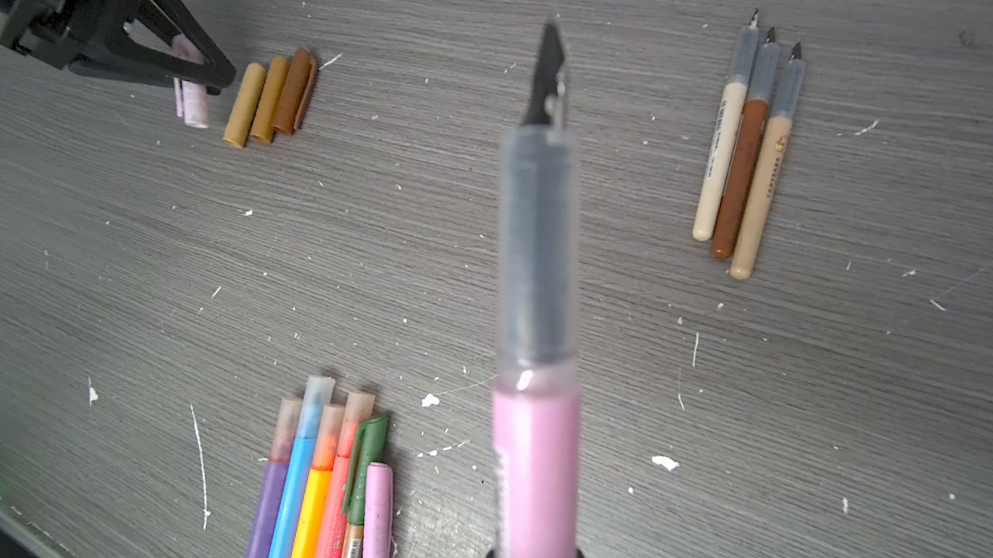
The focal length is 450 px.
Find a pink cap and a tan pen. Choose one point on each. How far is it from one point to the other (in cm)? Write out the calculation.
Pink cap: pixel (377, 536), depth ≈ 24.7 cm
Tan pen: pixel (794, 74), depth ≈ 23.4 cm
Difference across the image ≈ 32.2 cm
Depth difference = 24.7 - 23.4 = 1.3 cm
Total distance = √(difference across the image² + depth difference²) = √(32.2² + 1.3²) = 32.2 cm
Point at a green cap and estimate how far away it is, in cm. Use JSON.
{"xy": [372, 431], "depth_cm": 26.2}
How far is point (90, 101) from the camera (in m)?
0.398
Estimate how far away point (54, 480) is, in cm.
34.1
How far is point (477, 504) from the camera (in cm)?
25.2
